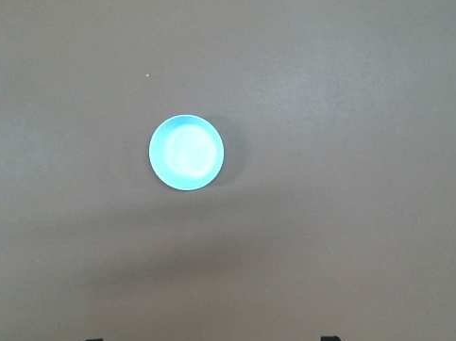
Input: Please work out how wide the blue bowl located at <185, 152> is. In cm, please.
Output: 12 centimetres
